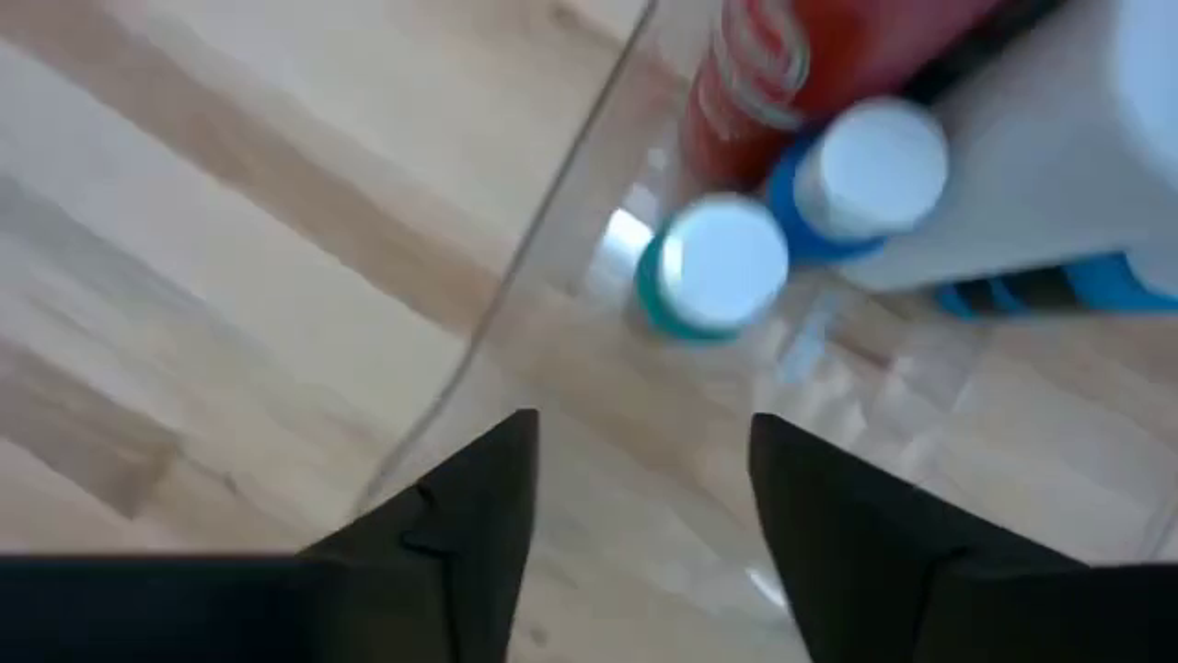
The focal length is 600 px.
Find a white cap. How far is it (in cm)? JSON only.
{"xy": [873, 174], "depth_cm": 12.5}
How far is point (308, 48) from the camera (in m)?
0.233
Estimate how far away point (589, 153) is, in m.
0.229
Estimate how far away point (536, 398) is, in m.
0.229
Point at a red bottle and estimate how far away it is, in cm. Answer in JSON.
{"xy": [803, 56], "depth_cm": 12.4}
